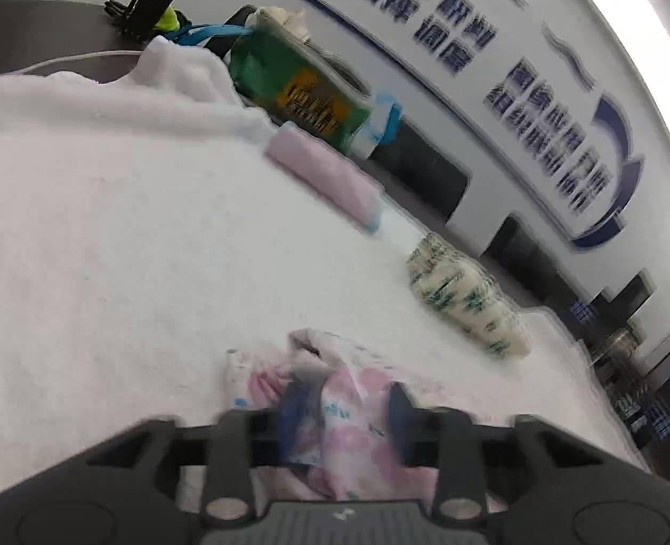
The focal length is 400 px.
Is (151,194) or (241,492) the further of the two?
(151,194)

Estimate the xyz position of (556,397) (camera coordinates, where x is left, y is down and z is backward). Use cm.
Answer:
(-32.3, 17.9, -49.7)

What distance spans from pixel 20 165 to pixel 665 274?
4.801 meters

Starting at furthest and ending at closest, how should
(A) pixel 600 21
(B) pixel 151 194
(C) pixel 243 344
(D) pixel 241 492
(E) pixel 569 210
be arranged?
(E) pixel 569 210 → (A) pixel 600 21 → (B) pixel 151 194 → (C) pixel 243 344 → (D) pixel 241 492

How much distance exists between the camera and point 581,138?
100.47 inches

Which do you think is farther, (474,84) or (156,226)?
(474,84)

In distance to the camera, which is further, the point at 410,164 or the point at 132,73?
the point at 410,164

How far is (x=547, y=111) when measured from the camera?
8.076 feet

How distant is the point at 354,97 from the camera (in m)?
0.640

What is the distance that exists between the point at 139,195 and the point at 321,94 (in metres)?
0.501

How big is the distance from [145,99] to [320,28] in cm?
234.7

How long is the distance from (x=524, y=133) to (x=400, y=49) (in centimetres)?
108.2

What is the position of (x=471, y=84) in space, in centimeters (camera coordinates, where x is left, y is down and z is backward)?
(-90.9, -129.0, -238.1)

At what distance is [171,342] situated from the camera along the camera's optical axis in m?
0.159

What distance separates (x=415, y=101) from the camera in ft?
8.024

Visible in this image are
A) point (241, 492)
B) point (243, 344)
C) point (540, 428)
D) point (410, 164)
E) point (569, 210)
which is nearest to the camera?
point (241, 492)

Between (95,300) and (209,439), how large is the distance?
3.75 inches

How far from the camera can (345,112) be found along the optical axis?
2.170ft

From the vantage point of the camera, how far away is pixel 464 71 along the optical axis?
7.671 feet

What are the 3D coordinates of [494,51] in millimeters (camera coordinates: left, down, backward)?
(-1064, -1519, -2254)

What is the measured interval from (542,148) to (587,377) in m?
2.461

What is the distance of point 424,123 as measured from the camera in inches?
99.29

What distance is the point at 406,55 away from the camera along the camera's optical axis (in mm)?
2286
